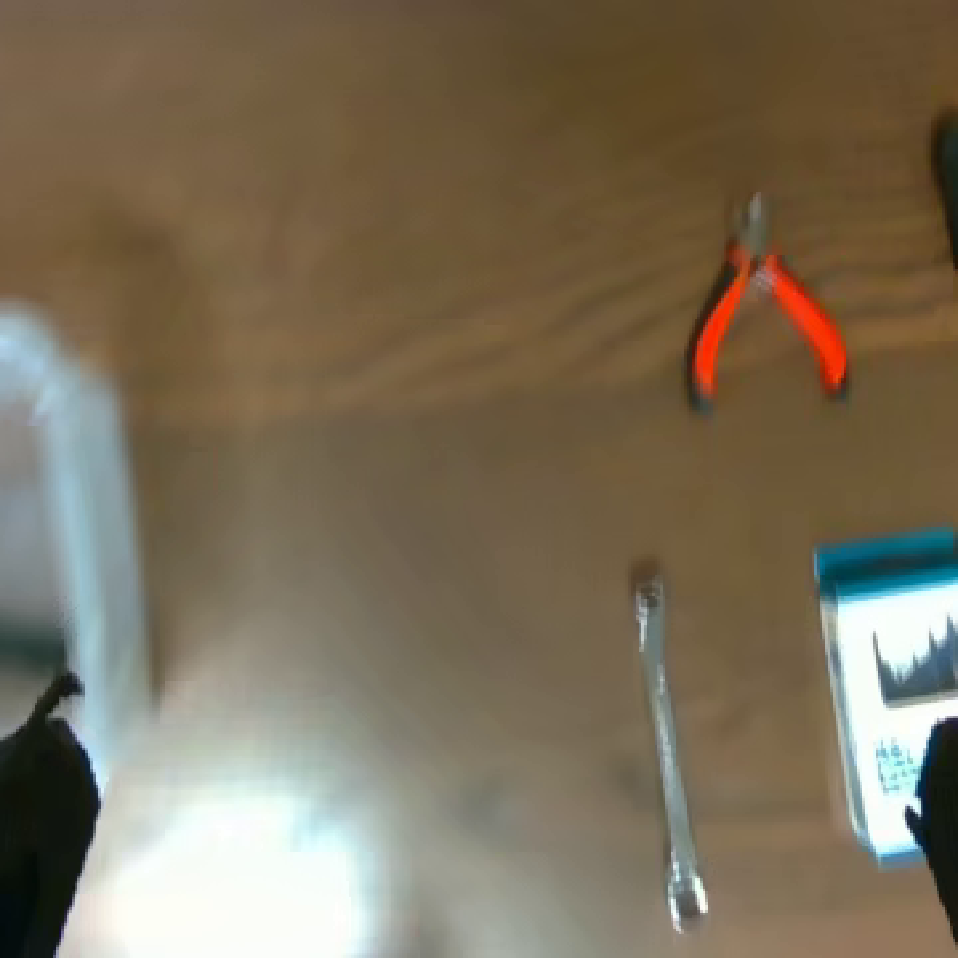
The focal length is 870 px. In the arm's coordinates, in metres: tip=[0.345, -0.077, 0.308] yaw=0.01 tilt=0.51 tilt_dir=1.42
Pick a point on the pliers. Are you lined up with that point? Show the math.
Pliers: at (757, 267)
Going straight down, the gripper lands at: (441, 595)
Error right in the image ≈ 0.152 m
Error up in the image ≈ 0.160 m
Image right, in the arm's axes = (cos(yaw), sin(yaw)) = (cos(0.01), sin(0.01)) = (1.000, 0.010)
Image up, in the arm's axes = (-sin(yaw), cos(yaw)) = (-0.010, 1.000)
Move = error right · image right + error up · image up = 0.152 · (1.000, 0.010) + 0.160 · (-0.010, 1.000) = (0.150, 0.162) m
Goal = tip + move = (0.345, -0.077) + (0.150, 0.162) = (0.495, 0.085) m
Length of the move = √(0.150² + 0.162²) = 0.221 m
Lined up (within 0.02 m)? 0.221 ≥ 0.02, so no
